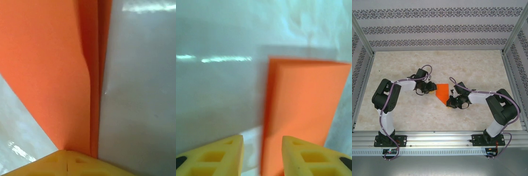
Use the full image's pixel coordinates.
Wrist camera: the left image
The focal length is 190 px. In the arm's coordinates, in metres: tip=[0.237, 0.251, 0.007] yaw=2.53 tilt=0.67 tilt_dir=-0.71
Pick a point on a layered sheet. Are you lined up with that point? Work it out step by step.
Layered sheet: pixel (39, 58)
Where the gripper would land if lowered straight down: (69, 159)
Gap right in the image: about -0.013 m
Gap up in the image: about 0.051 m
Image right, in the arm's axes = (cos(yaw), sin(yaw)) = (cos(2.53), sin(2.53)) = (-0.819, 0.574)
Image up, in the arm's axes = (-sin(yaw), cos(yaw)) = (-0.574, -0.819)
Move = gap right * image right + gap up * image up = -0.013 * (-0.819, 0.574) + 0.051 * (-0.574, -0.819) = (-0.019, -0.049) m
Target = tip + move = (0.237, 0.251) + (-0.019, -0.049) = (0.218, 0.202) m
Distance to move = sqrt((-0.019)^2 + (-0.049)^2) = 0.053 m
Lined up (within 0.02 m)? 0.053 >= 0.02, so no
